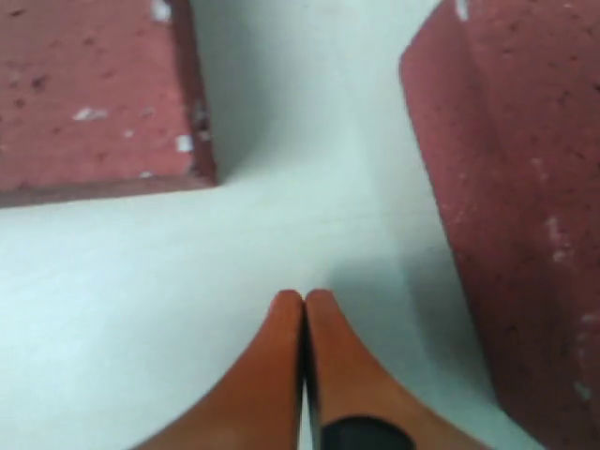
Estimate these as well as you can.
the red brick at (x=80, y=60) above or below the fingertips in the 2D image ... above
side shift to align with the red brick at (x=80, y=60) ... left: 43 millimeters
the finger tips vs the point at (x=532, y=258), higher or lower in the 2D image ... lower
